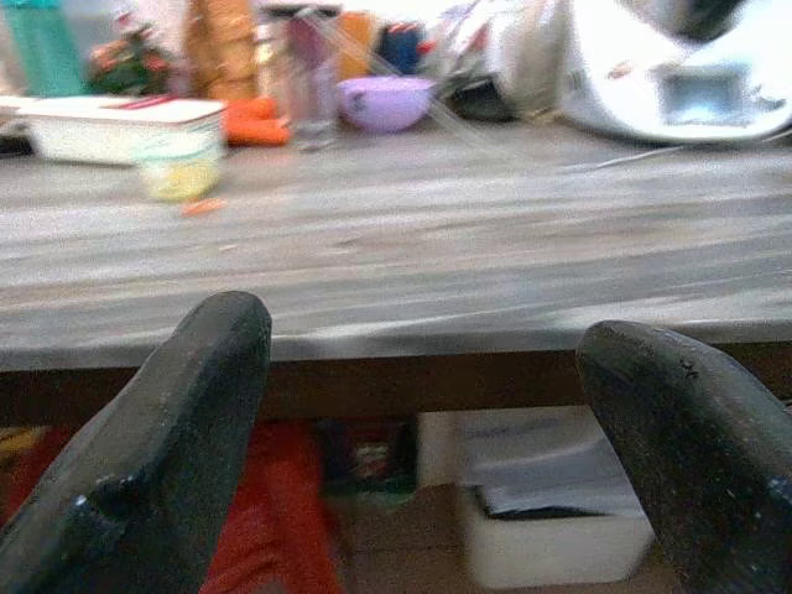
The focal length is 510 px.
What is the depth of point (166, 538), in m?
0.061
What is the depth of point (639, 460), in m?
0.083
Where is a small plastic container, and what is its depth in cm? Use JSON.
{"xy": [177, 163], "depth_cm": 44.5}
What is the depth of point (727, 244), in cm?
36.5
